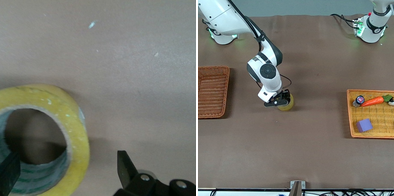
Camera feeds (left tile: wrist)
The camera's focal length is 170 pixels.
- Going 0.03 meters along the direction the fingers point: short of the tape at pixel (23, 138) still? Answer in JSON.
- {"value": false}
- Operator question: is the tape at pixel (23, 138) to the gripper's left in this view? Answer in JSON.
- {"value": true}
